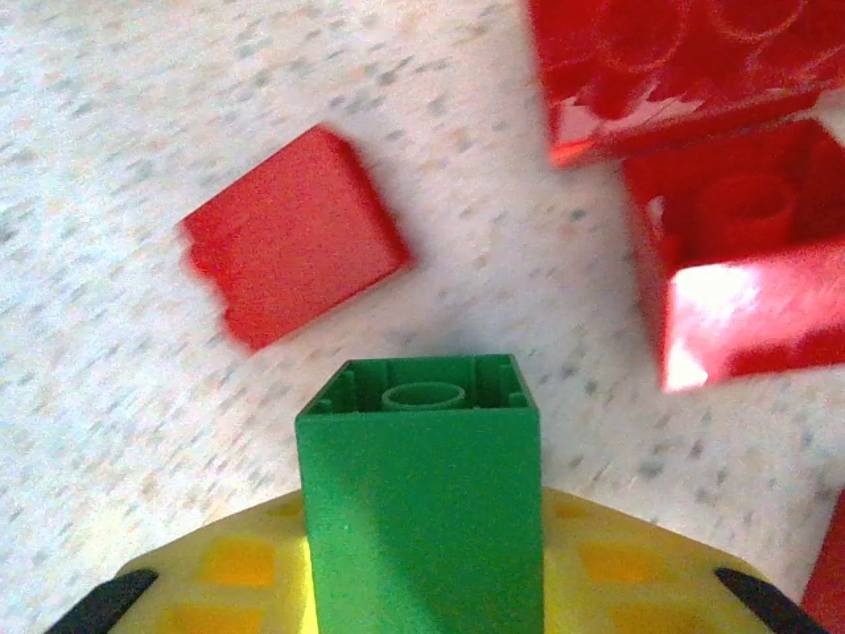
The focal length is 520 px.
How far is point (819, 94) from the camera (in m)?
0.076
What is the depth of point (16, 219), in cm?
13.4
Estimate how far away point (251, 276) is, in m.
0.104
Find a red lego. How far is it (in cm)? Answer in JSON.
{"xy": [300, 237], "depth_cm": 10.0}
